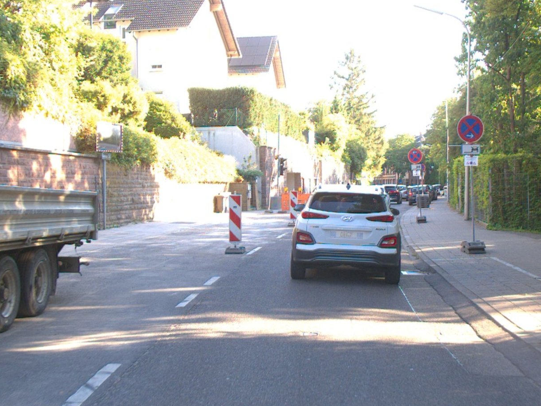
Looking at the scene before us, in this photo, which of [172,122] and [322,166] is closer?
[172,122]

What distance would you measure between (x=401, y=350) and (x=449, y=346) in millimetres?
600

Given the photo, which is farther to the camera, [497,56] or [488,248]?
[497,56]

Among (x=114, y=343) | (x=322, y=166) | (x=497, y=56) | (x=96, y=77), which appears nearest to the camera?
(x=114, y=343)

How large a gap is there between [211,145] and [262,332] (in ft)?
131

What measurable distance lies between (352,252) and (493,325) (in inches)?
128

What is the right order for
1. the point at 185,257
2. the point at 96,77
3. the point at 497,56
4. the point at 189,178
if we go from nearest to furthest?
1. the point at 185,257
2. the point at 497,56
3. the point at 189,178
4. the point at 96,77

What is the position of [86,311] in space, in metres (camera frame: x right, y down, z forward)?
(-2.25, 1.26, 8.95)

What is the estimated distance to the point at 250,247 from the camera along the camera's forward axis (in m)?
17.9

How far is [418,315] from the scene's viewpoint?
892 cm

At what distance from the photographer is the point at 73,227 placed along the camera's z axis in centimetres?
934

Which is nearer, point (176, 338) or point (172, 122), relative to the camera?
point (176, 338)

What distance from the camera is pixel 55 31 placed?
74.5ft

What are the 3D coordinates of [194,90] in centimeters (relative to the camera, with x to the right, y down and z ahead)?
(-507, -719, 4817)

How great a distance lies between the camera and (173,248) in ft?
58.4

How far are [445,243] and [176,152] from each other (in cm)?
1783

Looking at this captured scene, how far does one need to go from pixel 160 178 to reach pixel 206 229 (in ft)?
20.4

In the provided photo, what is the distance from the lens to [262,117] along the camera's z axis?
4946 centimetres

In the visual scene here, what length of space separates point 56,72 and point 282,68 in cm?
5424

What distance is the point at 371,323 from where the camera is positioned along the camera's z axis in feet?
27.3

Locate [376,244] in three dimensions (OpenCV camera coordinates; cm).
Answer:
(163, 61, 1103)

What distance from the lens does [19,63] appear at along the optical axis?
64.8 feet

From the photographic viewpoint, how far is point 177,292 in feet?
34.0
